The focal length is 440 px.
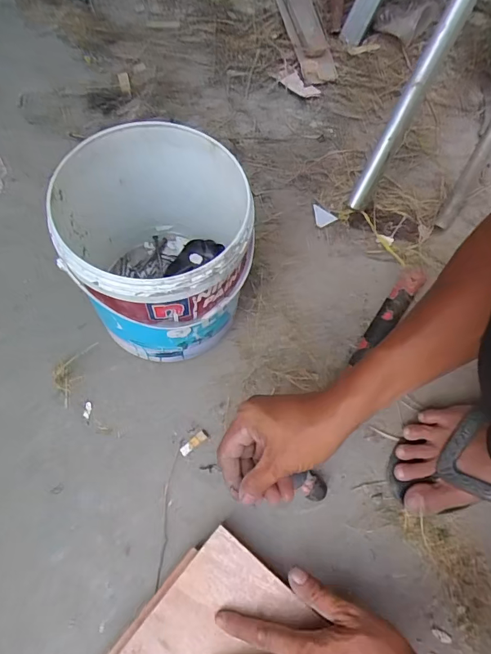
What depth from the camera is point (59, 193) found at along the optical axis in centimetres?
38.6

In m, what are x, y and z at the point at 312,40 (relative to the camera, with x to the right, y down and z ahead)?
(0.103, -0.440, 0.673)

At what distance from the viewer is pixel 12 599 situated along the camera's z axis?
0.436m

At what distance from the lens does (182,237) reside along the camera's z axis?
0.561 meters

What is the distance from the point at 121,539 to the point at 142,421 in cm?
12.2

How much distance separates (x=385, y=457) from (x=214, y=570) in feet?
0.728

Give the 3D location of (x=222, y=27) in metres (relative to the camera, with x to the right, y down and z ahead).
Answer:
(-0.037, -0.468, 0.687)

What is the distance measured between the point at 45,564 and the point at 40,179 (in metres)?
0.461

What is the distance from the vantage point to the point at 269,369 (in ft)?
1.719

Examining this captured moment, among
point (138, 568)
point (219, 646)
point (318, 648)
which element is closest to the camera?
point (318, 648)

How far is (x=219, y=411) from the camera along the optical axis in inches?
20.01

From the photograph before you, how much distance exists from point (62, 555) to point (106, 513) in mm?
58

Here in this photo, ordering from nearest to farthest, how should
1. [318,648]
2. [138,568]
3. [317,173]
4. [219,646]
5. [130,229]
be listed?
[318,648] → [219,646] → [138,568] → [130,229] → [317,173]

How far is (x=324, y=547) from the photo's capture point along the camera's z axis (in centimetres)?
46.9

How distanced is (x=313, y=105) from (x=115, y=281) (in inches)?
18.68

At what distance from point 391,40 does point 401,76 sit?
70 mm

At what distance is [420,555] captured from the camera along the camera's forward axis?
0.463m

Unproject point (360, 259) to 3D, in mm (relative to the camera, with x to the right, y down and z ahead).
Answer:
(152, -89, 579)

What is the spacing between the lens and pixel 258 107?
0.647m

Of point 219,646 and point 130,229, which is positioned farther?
point 130,229

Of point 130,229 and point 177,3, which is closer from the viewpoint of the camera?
point 130,229

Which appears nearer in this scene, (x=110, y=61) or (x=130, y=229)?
(x=130, y=229)

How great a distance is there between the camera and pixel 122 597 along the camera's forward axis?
1.456ft
